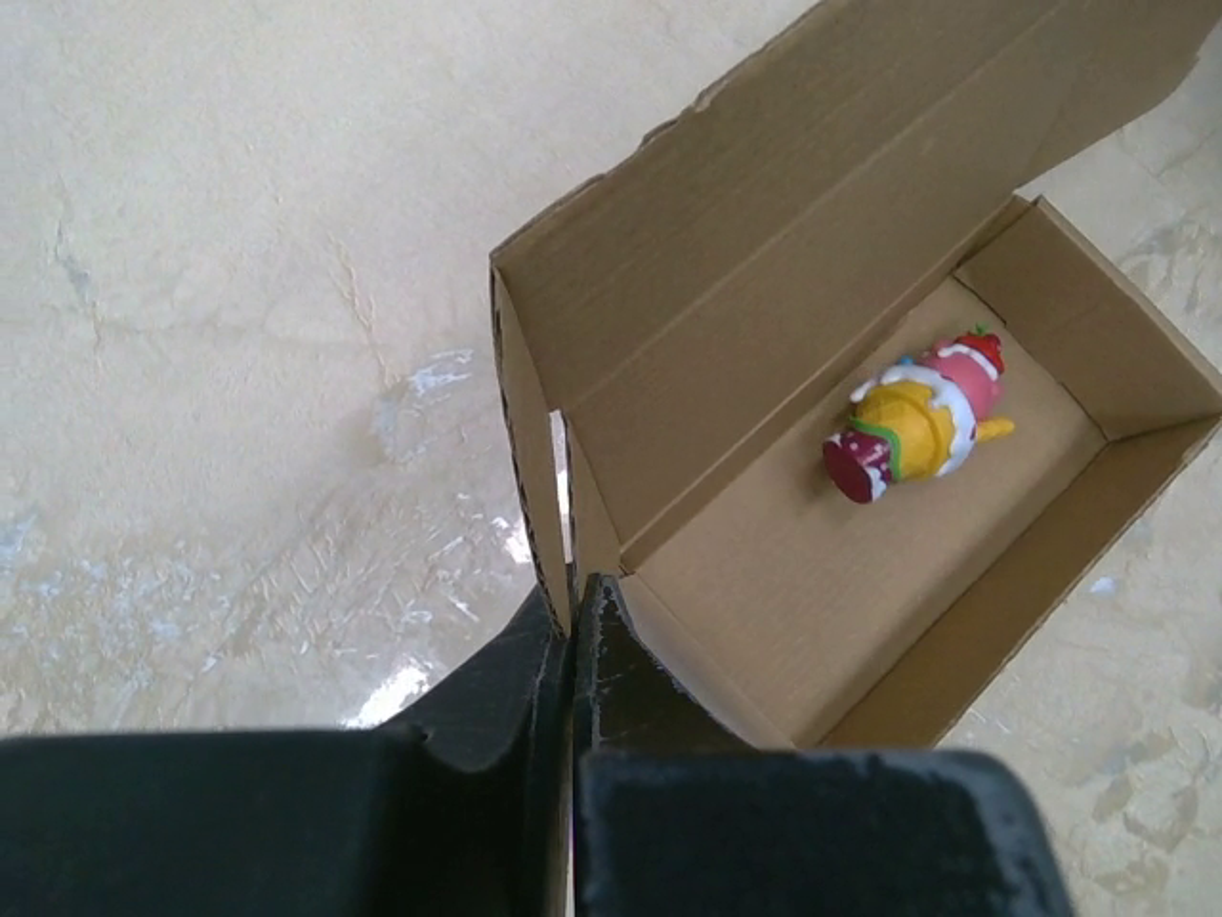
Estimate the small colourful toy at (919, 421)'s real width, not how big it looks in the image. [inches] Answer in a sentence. A gripper closing on the small colourful toy at (919, 421) needs an opening of about 1.5 in.
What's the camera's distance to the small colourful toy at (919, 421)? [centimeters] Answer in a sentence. The z-distance from the camera to the small colourful toy at (919, 421) is 23.5 cm.
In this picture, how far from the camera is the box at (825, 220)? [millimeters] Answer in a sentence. The distance from the camera to the box at (825, 220) is 143 mm.
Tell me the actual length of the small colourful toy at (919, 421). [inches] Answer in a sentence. The longest measurement of the small colourful toy at (919, 421) is around 2.6 in.
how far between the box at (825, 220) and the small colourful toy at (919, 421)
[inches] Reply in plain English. Straight-line distance, the box at (825, 220) to the small colourful toy at (919, 421): 4.4 in.
